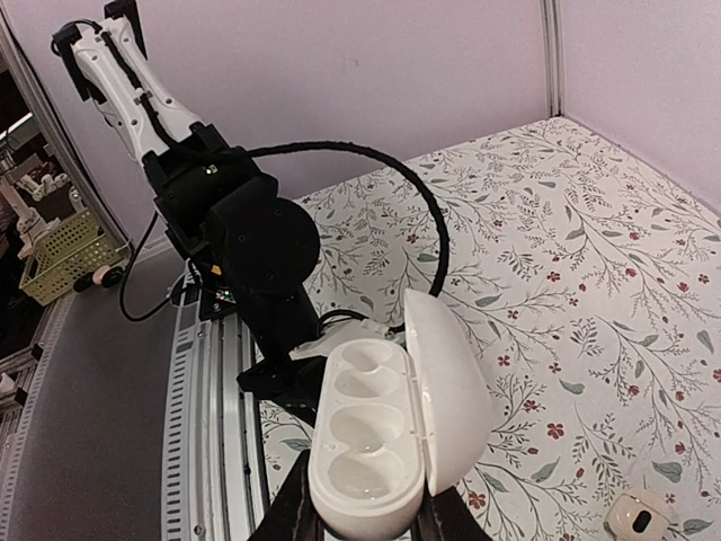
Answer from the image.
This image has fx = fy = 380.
- what is distance of the spot at pixel column 149, row 32 to the camera
Measure in cm. Format: JSON
- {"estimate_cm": 51}
- what is distance of the spot at pixel column 108, row 479 to the camera
Measure in cm. Format: JSON
- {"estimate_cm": 36}
- what is distance of the spot at pixel column 443, row 53 to the camera
Measure in cm. Format: JSON
- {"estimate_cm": 67}
- what is distance of the spot at pixel column 107, row 498 to the camera
Measure in cm. Format: JSON
- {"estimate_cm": 34}
